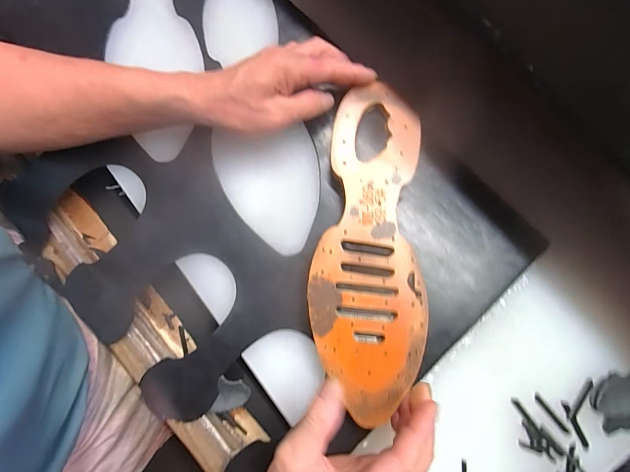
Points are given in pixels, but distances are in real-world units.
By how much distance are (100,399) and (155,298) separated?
4.86 inches

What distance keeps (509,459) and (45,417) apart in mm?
391

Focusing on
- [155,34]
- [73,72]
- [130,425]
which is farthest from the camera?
[130,425]

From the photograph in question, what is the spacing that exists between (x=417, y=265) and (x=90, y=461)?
0.40 metres

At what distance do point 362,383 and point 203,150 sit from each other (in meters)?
0.26

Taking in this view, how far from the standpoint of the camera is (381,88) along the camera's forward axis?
0.31 metres

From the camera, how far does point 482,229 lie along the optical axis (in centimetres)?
32.2

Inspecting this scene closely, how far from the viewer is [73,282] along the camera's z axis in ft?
1.04

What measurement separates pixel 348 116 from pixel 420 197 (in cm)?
10.3

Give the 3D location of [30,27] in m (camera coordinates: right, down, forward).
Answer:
(-0.306, -0.224, 0.363)

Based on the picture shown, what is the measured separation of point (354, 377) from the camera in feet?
0.93

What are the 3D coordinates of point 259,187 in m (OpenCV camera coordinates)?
(-0.054, -0.048, 0.333)

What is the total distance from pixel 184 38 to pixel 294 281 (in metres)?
0.28

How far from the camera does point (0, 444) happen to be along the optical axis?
224 millimetres

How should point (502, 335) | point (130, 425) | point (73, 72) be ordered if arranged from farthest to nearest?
1. point (130, 425)
2. point (502, 335)
3. point (73, 72)

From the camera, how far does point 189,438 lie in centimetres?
32.1

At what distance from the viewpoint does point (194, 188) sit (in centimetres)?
32.8

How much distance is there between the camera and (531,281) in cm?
31.6

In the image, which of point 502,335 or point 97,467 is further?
point 97,467

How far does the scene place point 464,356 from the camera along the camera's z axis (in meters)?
0.31

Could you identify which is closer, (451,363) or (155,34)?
(451,363)

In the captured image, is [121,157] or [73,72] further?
[121,157]

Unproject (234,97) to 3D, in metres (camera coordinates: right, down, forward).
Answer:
(-0.065, -0.112, 0.274)
